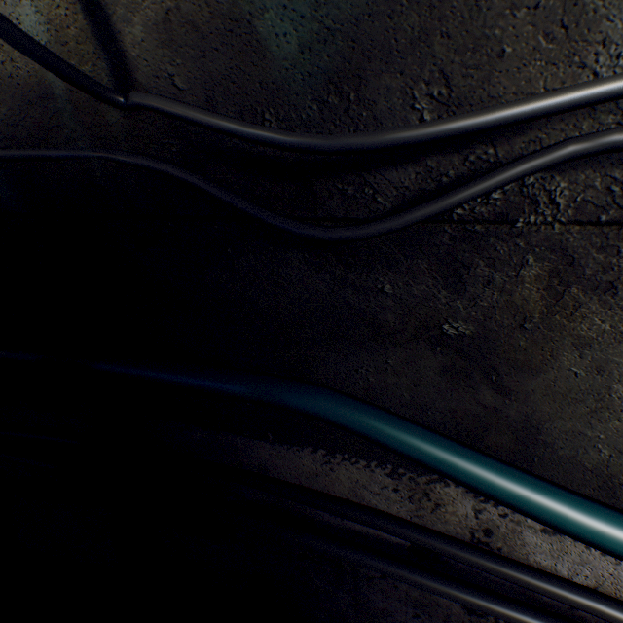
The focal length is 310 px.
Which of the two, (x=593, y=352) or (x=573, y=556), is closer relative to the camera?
(x=593, y=352)

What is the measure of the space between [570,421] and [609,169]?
69 centimetres

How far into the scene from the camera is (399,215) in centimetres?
76

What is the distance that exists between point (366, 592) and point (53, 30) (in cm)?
229

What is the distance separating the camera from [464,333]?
97 cm

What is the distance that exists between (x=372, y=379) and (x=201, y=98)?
3.35 feet

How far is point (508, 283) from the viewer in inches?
34.8

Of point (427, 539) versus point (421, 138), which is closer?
point (421, 138)

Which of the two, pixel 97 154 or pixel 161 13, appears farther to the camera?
pixel 97 154

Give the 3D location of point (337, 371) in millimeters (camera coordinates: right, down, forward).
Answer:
(94, 219, 1141)

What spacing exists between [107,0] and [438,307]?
1214 mm

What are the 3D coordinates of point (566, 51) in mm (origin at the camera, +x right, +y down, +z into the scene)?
(519, -531, 635)

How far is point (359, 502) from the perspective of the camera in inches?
49.8

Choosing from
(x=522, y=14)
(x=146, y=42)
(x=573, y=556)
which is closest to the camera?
(x=522, y=14)

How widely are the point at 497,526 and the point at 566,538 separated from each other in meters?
0.19

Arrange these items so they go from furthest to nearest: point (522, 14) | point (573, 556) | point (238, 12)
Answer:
point (573, 556) → point (238, 12) → point (522, 14)

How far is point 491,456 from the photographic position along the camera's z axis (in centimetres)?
98

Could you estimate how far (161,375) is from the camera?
1.24 m

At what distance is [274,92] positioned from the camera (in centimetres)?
82

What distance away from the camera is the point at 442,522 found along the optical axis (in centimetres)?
118

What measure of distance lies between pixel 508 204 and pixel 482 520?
107 cm

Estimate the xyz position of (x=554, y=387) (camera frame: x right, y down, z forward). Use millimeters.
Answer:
(712, 224, 913)

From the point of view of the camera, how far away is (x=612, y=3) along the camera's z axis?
577mm
